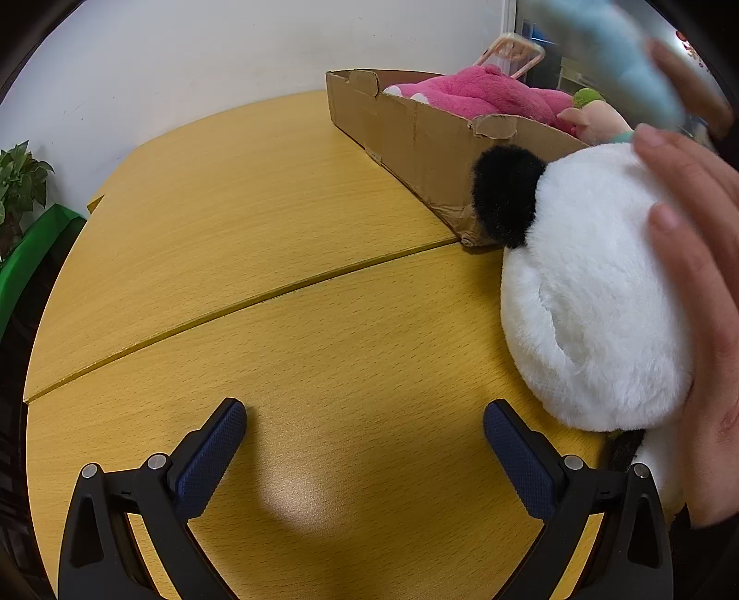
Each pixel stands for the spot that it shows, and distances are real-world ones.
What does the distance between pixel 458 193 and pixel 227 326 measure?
5.82 inches

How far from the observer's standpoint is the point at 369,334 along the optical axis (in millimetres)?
131

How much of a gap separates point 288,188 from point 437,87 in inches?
9.61

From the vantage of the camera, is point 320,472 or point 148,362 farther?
point 148,362

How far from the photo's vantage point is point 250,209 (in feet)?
0.643

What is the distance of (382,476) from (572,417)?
7.8cm

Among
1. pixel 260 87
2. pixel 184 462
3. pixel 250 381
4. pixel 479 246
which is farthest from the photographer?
pixel 260 87

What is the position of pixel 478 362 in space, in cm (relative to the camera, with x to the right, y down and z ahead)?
(5.1, 2.0, 12.2)

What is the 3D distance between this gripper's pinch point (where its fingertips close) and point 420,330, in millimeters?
39

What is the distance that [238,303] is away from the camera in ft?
0.463

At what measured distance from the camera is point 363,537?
79 millimetres

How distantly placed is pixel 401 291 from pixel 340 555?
0.125 meters

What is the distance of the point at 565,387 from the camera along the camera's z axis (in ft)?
0.276

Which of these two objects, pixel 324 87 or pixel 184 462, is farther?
pixel 324 87

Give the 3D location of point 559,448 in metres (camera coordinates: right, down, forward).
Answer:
(0.086, 0.058, 0.095)

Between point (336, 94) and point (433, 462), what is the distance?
37.0 centimetres

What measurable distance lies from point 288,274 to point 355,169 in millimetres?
142

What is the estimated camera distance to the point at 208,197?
0.215 meters

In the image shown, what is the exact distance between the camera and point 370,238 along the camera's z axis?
172 millimetres

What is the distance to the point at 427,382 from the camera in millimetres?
117

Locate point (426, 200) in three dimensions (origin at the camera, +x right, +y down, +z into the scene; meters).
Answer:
(0.043, -0.085, 0.190)

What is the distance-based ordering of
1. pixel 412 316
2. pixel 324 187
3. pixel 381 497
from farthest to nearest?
pixel 324 187
pixel 412 316
pixel 381 497

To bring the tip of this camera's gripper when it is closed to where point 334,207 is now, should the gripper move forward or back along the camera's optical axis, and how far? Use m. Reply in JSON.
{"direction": "forward", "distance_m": 0.063}

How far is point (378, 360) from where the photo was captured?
12.3cm

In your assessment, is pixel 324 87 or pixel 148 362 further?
pixel 324 87

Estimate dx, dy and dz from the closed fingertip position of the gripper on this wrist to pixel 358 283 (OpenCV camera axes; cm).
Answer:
(-0.3, -5.3, 1.9)

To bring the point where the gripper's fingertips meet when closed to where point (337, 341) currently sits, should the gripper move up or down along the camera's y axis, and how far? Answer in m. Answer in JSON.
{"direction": "up", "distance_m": 0.024}
